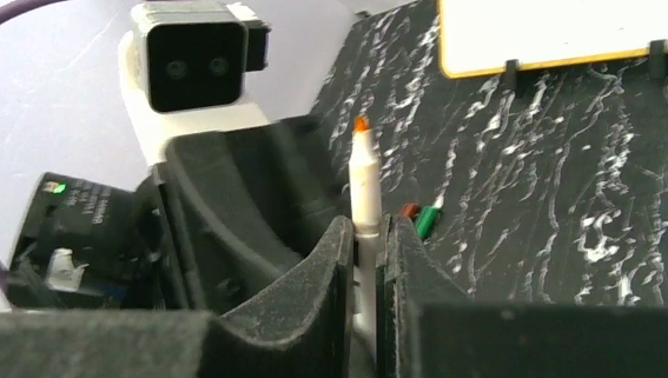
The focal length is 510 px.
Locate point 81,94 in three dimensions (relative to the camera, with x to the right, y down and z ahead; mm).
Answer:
(-339, -129, 735)

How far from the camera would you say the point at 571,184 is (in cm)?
41.9

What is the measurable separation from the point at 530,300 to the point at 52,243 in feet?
1.078

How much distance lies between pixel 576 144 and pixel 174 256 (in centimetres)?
36.3

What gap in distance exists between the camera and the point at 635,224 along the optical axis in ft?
1.184

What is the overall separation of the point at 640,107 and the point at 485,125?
0.166 m

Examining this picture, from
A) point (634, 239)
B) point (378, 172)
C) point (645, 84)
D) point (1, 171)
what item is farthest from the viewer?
point (1, 171)

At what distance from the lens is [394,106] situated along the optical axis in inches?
27.36

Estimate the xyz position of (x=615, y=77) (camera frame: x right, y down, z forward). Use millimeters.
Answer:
(258, -103, 436)

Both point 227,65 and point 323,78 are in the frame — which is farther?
point 323,78

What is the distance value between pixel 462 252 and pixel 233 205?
0.331m

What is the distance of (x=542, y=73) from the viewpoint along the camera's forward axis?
510 mm

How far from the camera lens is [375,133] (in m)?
0.700

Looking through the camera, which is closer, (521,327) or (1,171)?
(521,327)

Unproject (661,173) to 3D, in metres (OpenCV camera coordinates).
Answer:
(0.251, -0.011, 0.362)

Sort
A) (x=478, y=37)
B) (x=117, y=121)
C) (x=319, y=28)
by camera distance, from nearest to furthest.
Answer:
(x=478, y=37) → (x=117, y=121) → (x=319, y=28)

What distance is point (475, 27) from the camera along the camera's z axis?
540 mm

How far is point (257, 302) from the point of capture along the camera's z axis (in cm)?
8.7

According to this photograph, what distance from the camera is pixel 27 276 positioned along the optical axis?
0.264 m

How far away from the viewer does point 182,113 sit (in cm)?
23.1

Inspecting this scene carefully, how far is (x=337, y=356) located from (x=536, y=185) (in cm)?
40.4

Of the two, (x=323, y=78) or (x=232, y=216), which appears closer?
(x=232, y=216)

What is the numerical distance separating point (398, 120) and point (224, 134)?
18.65 inches
